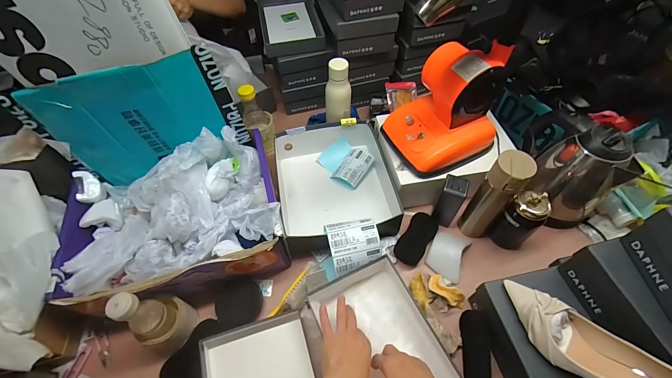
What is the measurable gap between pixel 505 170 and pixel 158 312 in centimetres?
66.0

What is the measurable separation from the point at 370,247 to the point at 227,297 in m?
0.31

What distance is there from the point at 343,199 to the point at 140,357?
527 millimetres

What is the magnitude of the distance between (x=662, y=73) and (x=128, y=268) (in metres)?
1.23

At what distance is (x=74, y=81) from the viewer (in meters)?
0.52

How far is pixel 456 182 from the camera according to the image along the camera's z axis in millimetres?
635

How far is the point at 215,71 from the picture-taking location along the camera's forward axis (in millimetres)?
578

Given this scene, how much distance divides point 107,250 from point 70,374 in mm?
239

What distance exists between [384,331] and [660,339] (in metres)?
0.39

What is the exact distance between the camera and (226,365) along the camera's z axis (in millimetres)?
548

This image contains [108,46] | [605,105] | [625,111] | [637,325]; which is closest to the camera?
[637,325]

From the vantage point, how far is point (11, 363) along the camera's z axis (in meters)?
0.48

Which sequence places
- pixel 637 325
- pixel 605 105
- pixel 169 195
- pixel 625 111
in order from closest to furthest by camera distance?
1. pixel 637 325
2. pixel 169 195
3. pixel 605 105
4. pixel 625 111

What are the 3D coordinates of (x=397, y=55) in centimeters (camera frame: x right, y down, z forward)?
(17.6, -38.0, 86.1)

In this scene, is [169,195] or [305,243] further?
[305,243]

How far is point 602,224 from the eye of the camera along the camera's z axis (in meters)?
0.70

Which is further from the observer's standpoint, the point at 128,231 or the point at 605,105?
the point at 605,105

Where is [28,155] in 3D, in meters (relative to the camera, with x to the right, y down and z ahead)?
(-0.610, -0.067, 0.599)

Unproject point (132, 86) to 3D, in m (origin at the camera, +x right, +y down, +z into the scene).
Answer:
(-0.364, -0.183, 0.541)

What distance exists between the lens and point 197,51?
1.768 feet

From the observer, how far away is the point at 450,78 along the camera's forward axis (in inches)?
22.70

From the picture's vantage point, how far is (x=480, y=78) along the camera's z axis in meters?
0.56

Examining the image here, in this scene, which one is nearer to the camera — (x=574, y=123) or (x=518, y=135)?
(x=574, y=123)
